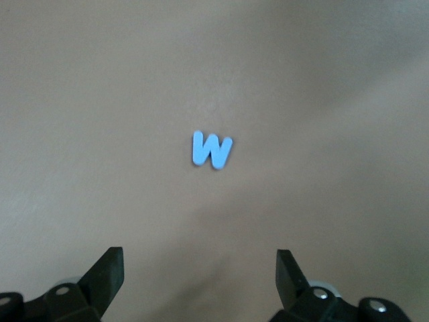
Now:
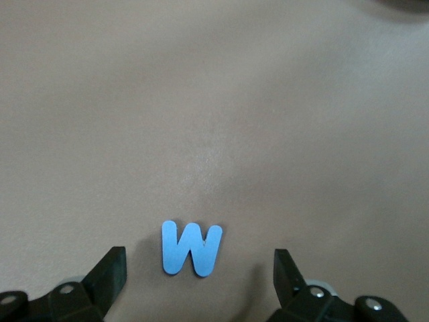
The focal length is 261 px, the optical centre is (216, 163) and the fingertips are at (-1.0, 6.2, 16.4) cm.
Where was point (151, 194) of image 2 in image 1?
[186, 113]
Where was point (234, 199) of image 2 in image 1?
[242, 122]
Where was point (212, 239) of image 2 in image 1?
[225, 146]
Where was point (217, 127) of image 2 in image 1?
[236, 70]
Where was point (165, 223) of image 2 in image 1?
[195, 132]
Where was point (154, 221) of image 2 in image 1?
[188, 131]
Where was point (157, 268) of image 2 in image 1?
[188, 161]
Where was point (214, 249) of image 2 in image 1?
[226, 153]
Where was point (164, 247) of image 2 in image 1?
[194, 147]
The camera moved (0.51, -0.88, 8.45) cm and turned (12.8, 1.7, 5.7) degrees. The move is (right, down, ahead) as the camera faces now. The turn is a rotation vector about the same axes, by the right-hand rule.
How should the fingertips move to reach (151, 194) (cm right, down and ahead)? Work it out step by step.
In image 1: (186, 113)
Lens distortion: small
With the camera's turn undone = (186, 113) rotated by (-12.8, -1.7, -5.7) degrees = (177, 175)
Shift in x = 177 - 151 = 26 px
Pixels from centre = 177 - 216 = -39 px
Depth = (focal length * move right - pixels from centre * move ahead) / shift = (261 * 0.51 - (-39) * 8.45) / 26 = (133.11 - (-329.55)) / 26 = 462.66 / 26 = 17.8 cm
Right of the camera = (x - centre x) * depth / focal length = (151 - 216) * 17.8 / 261 = -4.4 cm
Down from the camera = (y - centre y) * depth / focal length = (194 - 163) * 17.8 / 261 = 2.1 cm
From the fingertips = (right, down, depth) - fingertips = (-4.4, 2.1, 17.8) - (-1.0, 6.2, 16.4) = (-3.4, -4.1, 1.4) cm
Between the fingers? no
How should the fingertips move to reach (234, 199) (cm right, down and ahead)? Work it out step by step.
In image 1: (242, 122)
Lens distortion: small, but there's too little parallax to triangulate reliably
Depth ≈ 18.1 cm
Right of the camera = (x - centre x) * depth / focal length = (234 - 216) * 18.1 / 261 = 1.2 cm
Down from the camera = (y - centre y) * depth / focal length = (199 - 163) * 18.1 / 261 = 2.5 cm
From the fingertips = (right, down, depth) - fingertips = (1.2, 2.5, 18.1) - (-1.0, 6.2, 16.4) = (2.2, -3.7, 1.7) cm
Between the fingers? no
